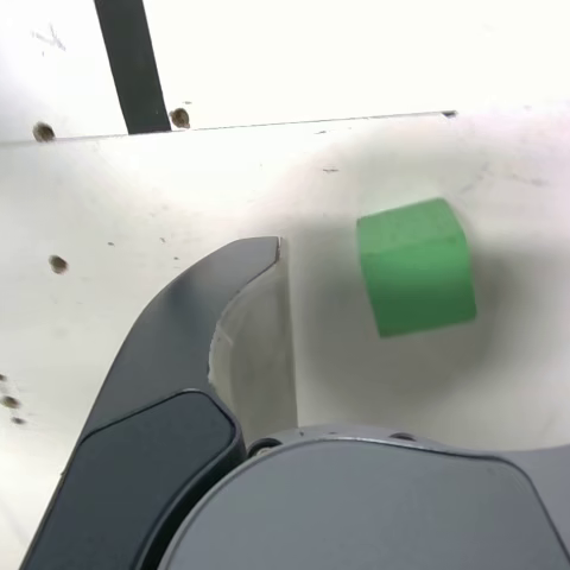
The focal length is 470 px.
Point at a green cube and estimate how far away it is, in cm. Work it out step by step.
Pixel: (416, 267)
Opposite edges: (364, 279), (470, 255)
Apparent size = √((470 − 364)² + (279 − 255)²) = 109 px
Physical size ≈ 4.1 cm
Depth = focal length × physical size ÷ apparent size = 470 × 4.1 ÷ 109 = 17.7 cm
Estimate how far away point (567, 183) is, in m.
0.193
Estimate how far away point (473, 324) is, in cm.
23.1
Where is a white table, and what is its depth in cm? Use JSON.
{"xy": [13, 309], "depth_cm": 26.0}
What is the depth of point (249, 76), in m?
0.187
